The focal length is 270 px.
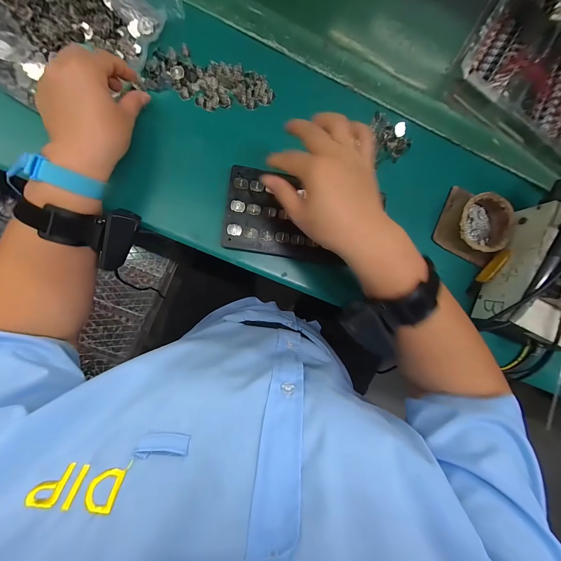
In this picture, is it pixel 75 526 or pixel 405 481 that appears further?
pixel 405 481

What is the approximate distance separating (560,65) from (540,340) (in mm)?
464

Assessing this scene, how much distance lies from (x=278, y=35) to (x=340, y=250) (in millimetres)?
344

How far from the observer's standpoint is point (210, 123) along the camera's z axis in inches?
14.68

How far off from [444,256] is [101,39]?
1.807 ft

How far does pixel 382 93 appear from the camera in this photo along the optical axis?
1.299 ft

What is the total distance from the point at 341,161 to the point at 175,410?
9.58 inches

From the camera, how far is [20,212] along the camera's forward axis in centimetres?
26.0

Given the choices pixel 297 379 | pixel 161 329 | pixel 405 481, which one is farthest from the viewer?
pixel 161 329

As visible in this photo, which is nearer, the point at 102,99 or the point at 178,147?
the point at 102,99

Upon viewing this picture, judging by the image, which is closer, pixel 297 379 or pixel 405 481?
pixel 405 481

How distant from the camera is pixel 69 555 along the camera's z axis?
135 millimetres

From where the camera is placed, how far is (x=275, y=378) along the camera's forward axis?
24.4cm

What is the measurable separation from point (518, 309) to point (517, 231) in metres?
0.135

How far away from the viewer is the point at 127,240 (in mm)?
309

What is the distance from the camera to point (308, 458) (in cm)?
19.1

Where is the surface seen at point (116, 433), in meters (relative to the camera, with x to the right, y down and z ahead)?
(-0.112, 0.105, 0.182)

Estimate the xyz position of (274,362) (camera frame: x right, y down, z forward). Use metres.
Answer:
(-0.006, 0.084, 0.270)

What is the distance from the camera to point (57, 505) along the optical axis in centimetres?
14.9

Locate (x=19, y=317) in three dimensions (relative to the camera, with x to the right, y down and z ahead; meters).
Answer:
(-0.274, 0.039, 0.278)

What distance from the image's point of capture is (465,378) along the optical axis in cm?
26.7

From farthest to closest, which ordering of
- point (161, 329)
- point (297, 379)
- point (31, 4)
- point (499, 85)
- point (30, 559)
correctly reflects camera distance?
point (161, 329), point (499, 85), point (31, 4), point (297, 379), point (30, 559)

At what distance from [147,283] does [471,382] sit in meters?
0.603
